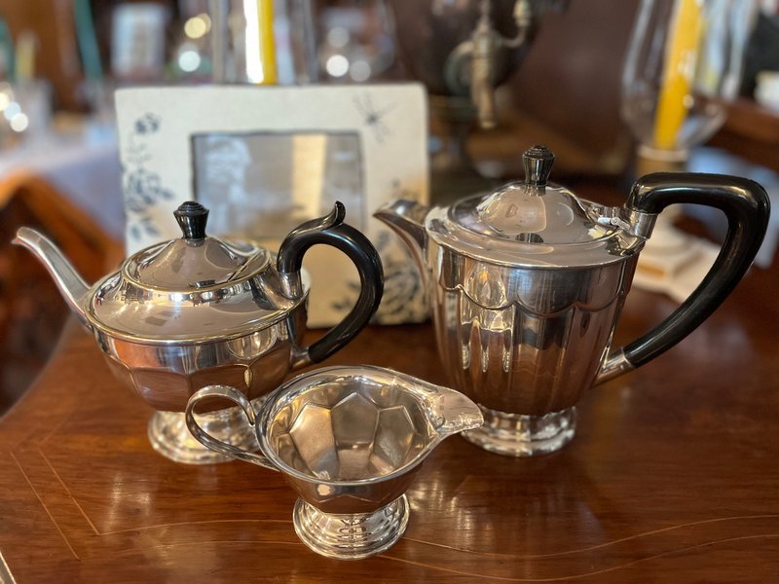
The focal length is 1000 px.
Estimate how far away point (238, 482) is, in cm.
63.8
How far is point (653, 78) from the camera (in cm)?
94.3
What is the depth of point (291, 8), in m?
0.91
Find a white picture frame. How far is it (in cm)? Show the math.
Pixel: (282, 119)
Opposite edges: (119, 130), (426, 200)
Span in the image = sqrt((426 - 119)**2 + (200 - 130)**2) = 315 px
True span ~ 25.0 cm
Distance = focal length * true span / span in the image = 1000 * 25.0 / 315 = 79.4 cm
